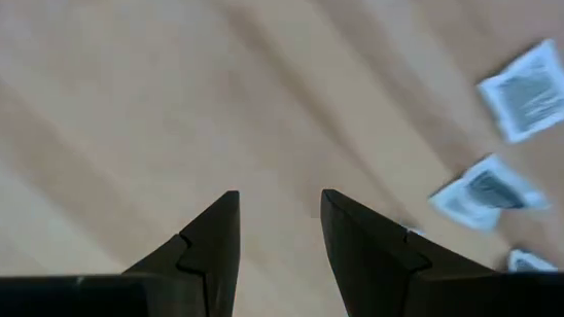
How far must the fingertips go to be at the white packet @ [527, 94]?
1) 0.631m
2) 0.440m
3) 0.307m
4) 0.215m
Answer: 4
